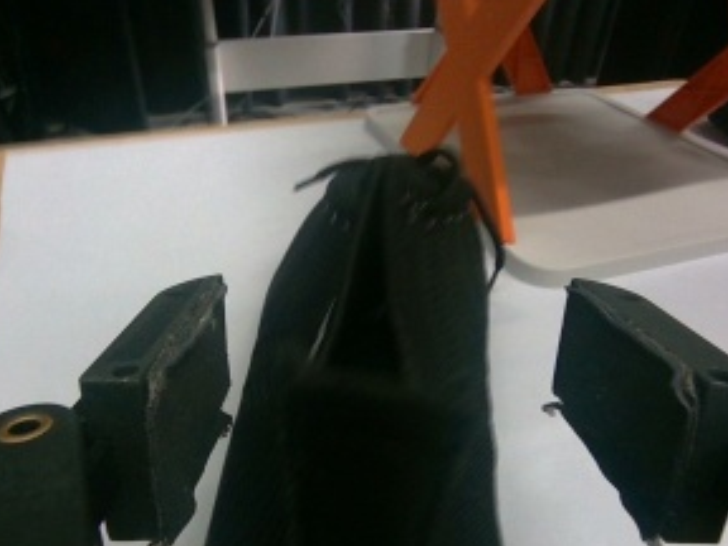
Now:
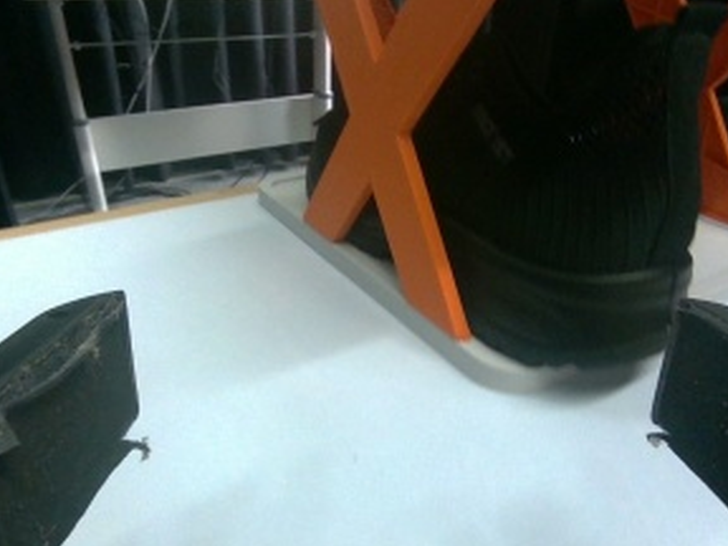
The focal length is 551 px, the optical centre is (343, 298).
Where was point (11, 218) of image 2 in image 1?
[146, 128]
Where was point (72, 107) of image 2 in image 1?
[205, 29]
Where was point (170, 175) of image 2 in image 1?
[286, 101]
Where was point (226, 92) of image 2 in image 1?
[347, 21]
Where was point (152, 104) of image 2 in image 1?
[277, 30]
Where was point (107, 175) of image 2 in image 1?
[230, 96]
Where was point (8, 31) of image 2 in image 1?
out of view
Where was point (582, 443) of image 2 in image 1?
hidden
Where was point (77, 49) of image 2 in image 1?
out of view
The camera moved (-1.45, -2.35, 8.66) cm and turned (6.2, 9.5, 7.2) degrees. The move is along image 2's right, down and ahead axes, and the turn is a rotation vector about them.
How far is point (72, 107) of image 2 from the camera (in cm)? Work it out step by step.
In image 1: (205, 29)
Lens distortion: small
Without the rotation = (205, 29) rotated by (-6.2, -9.5, -7.2) degrees = (81, 111)
Disparity in x = 81 − 72 = 9 px, too small to triangulate
Depth by eye ≈ 144.0 cm
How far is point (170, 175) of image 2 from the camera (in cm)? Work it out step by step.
In image 1: (286, 101)
Lens distortion: small
Without the rotation = (286, 101) rotated by (-6.2, -9.5, -7.2) degrees = (174, 175)
Disparity in x = 174 − 170 = 4 px, too small to triangulate
Depth by eye ≈ 201.9 cm
